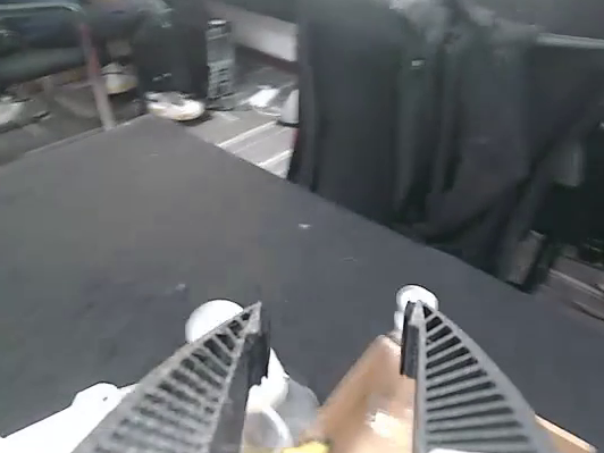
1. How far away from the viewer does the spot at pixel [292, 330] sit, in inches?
17.0 inches
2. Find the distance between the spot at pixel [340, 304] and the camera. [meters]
0.454 meters
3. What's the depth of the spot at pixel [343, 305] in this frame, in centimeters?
45.3 centimeters
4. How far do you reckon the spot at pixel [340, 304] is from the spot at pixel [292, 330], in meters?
0.051 meters
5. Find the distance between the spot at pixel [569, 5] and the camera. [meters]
0.673 meters
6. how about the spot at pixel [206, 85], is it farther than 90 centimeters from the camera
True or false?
true
